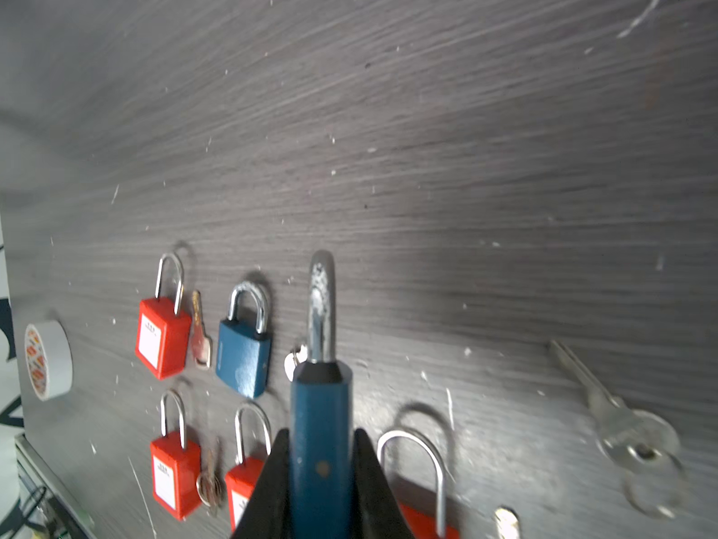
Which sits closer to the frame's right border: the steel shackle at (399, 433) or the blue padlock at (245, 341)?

the steel shackle

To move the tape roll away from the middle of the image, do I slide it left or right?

left

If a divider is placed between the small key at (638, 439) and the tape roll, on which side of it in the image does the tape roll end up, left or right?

left

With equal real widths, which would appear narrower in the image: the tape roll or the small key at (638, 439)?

the tape roll

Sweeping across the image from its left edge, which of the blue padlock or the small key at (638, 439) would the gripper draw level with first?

the blue padlock

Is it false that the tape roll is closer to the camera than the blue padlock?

yes

